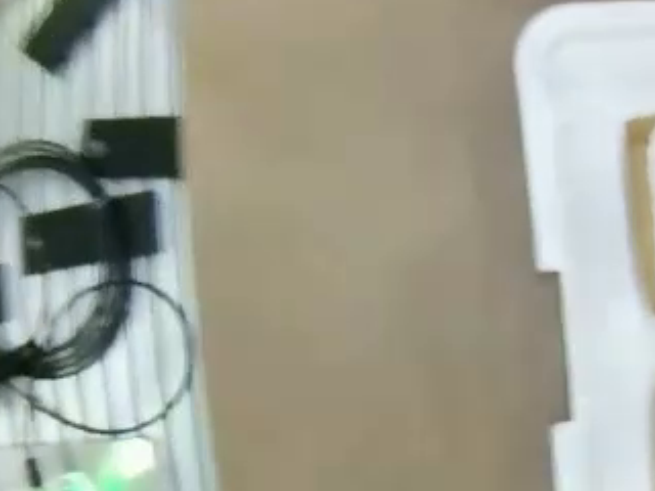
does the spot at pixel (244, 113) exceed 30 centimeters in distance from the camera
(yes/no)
yes
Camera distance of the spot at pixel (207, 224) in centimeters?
53.1 centimeters
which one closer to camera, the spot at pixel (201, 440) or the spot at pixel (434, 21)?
the spot at pixel (434, 21)
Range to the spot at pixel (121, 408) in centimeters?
68.7 centimeters
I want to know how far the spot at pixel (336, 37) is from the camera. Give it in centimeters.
52.6 centimeters
